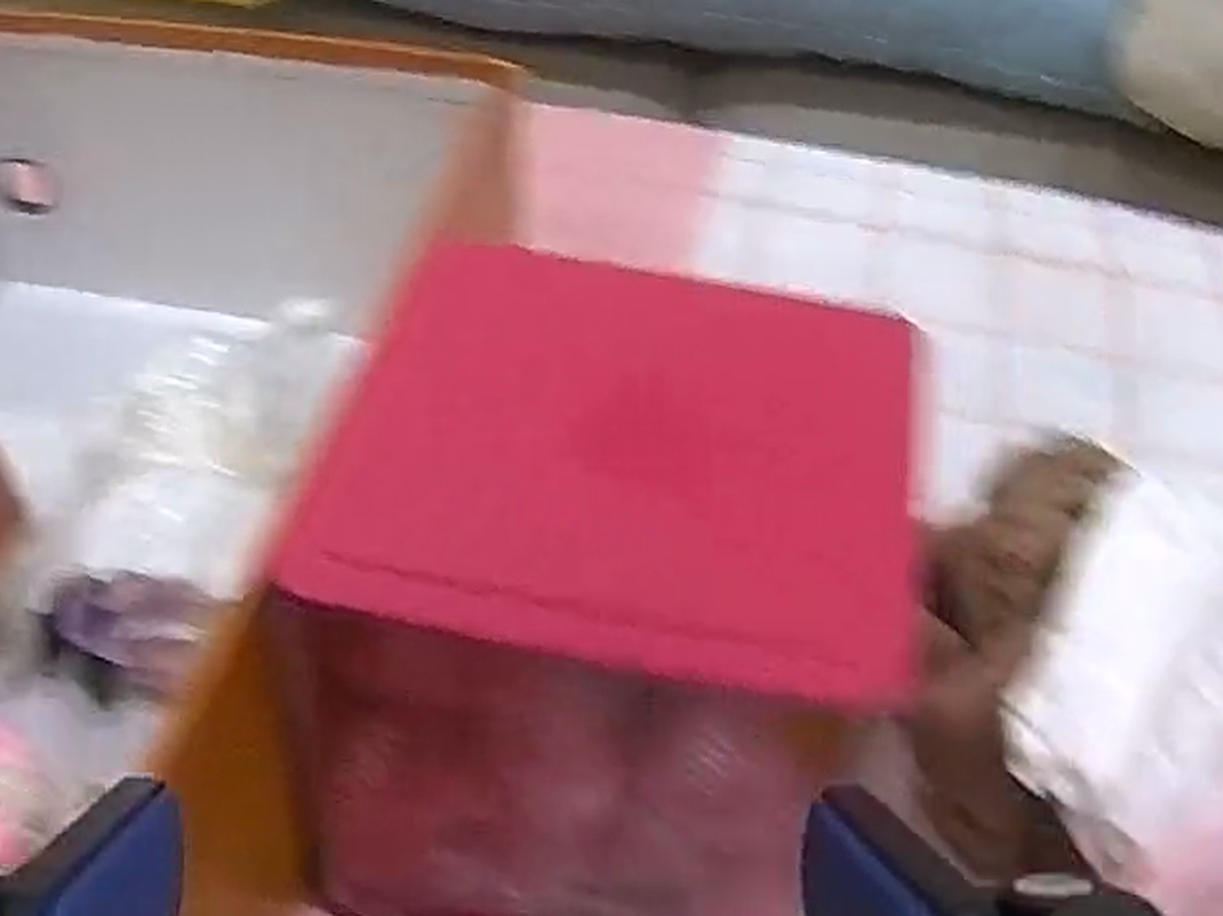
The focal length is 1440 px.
Am I right that the red lid at x=599, y=462 is wider than 6 inches?
Options: No | Yes
Answer:
No
Need depth of the red lid at x=599, y=462 from the camera.
Options: 11 inches | 5 inches | 23 inches
Answer:
11 inches
